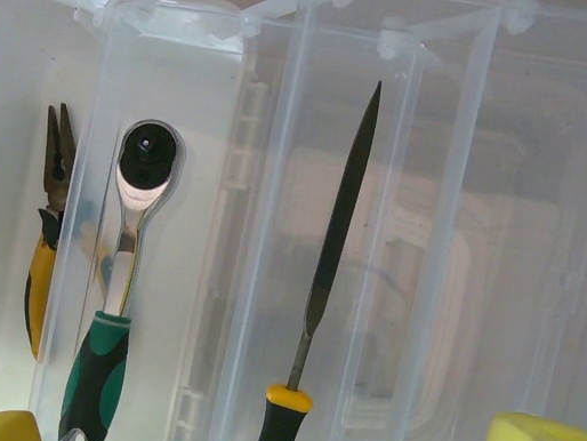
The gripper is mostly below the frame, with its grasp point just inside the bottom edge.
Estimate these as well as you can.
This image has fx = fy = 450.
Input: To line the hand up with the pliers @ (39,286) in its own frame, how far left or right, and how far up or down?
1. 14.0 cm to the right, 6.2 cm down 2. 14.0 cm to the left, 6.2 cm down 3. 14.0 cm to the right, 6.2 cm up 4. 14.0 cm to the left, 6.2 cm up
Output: 2.
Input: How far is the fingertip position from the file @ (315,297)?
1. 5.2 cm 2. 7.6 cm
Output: 2.
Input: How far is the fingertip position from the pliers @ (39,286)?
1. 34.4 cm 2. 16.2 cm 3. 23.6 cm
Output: 3.
